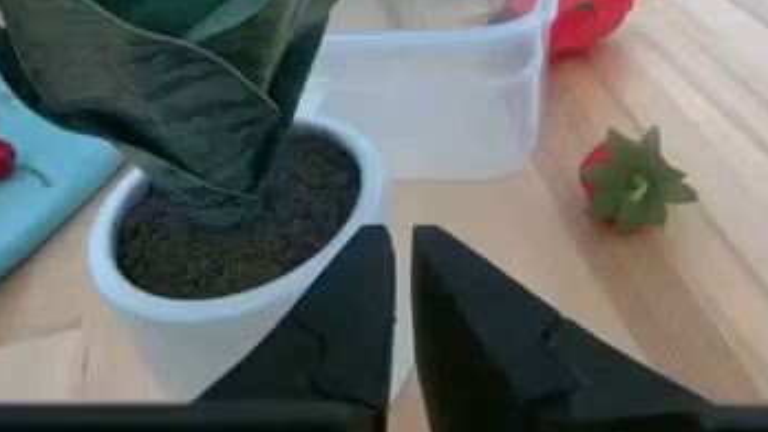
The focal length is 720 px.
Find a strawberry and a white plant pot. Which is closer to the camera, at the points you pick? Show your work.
Strawberry: at (634, 184), depth ~ 27.0 cm
White plant pot: at (193, 333), depth ~ 19.3 cm
Comparison: 19.3 < 27.0
Closer: white plant pot
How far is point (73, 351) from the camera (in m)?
0.289
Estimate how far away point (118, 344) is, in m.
0.288
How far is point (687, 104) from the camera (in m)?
0.333
